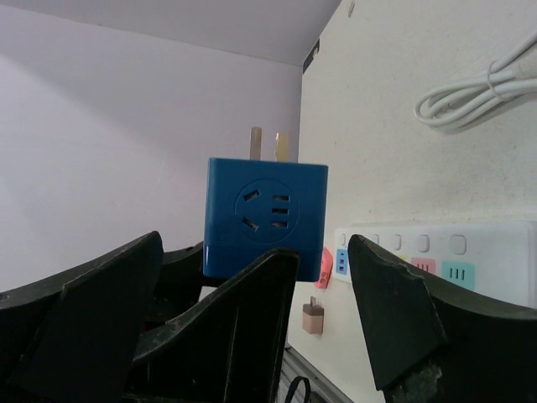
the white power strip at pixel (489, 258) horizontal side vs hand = right
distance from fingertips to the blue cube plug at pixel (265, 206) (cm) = 2
